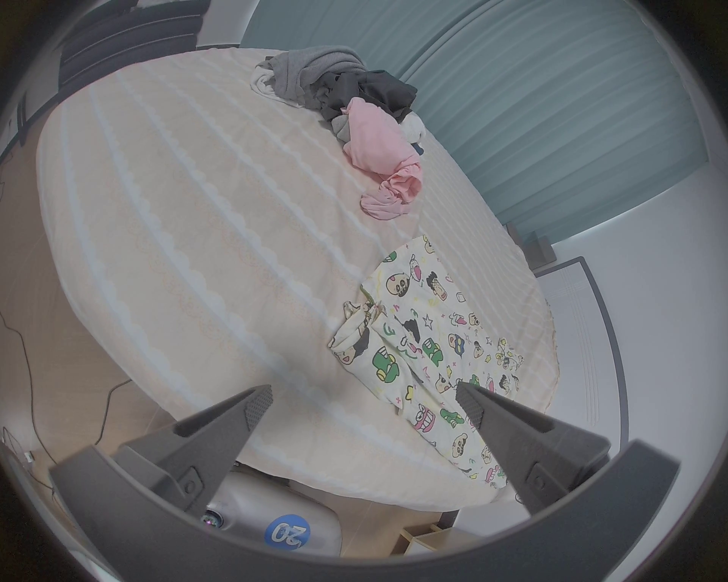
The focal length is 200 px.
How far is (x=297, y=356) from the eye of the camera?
19.3cm

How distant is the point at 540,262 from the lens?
120.4cm

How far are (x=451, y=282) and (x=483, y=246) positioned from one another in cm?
42.6

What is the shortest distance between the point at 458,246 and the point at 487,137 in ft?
3.814

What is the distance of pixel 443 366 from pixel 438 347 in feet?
0.111

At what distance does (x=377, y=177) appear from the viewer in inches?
15.31

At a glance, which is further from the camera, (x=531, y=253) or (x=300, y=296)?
(x=531, y=253)

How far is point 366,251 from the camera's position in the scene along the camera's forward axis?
299 mm

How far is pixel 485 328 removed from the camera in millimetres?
467

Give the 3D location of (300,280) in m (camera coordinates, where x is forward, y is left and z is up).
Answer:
(0.223, 0.073, 0.013)

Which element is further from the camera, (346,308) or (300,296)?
(346,308)

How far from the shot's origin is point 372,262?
0.978ft

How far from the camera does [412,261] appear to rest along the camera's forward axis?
35.3cm

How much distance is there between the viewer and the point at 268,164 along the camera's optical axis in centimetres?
24.4

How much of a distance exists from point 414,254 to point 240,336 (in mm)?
310

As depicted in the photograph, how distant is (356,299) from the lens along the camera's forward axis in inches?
10.23

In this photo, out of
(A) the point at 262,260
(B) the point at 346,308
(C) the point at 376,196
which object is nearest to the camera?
(A) the point at 262,260

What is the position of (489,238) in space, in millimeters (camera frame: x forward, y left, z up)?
(793, -582, 241)

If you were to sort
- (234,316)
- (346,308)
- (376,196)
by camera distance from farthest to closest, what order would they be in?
(376,196), (346,308), (234,316)

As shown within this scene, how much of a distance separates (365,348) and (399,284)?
11.9cm

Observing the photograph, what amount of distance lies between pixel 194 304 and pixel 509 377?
67.2cm

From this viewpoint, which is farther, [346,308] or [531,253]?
[531,253]

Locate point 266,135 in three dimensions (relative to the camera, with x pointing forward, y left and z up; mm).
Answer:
(258, 164, 264)
